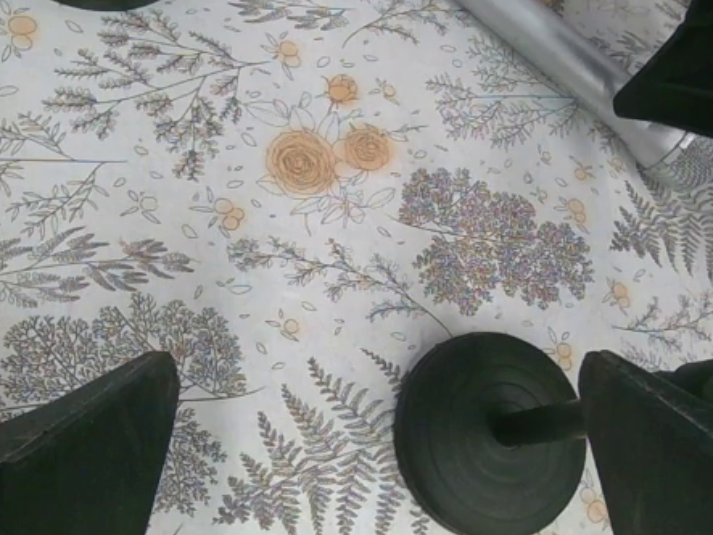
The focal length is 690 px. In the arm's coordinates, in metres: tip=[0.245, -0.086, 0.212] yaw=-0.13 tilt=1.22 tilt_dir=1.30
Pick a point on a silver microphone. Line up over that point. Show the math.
Silver microphone: at (676, 157)
Where the gripper would land: (238, 435)
Gap right in the picture ≈ 0.259 m
Gap up in the picture ≈ 0.178 m
Picture right, in the arm's axes = (cos(yaw), sin(yaw)) = (cos(-0.13), sin(-0.13)) = (0.992, -0.130)
Picture up, in the arm's axes = (-sin(yaw), cos(yaw)) = (0.130, 0.992)
Move = gap right * picture right + gap up * picture up = 0.259 * (0.992, -0.130) + 0.178 * (0.130, 0.992) = (0.280, 0.143) m
Goal = tip + move = (0.245, -0.086) + (0.280, 0.143) = (0.525, 0.057) m
Distance to move = sqrt(0.280^2 + 0.143^2) = 0.314 m
Lined up already (within 0.02 m)? 0.314 >= 0.02, so no
